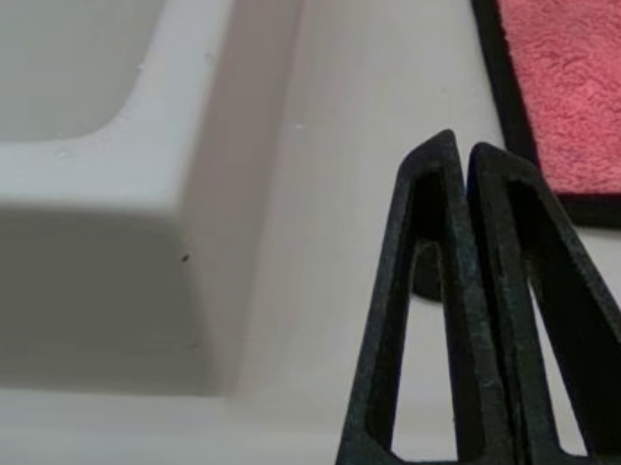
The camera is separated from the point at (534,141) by 24.3 cm.
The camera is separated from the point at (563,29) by 27.9 cm.
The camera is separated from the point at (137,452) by 18.5 cm.
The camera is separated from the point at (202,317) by 18.2 cm.
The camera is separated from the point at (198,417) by 19.2 cm.
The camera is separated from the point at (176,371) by 19.3 cm.
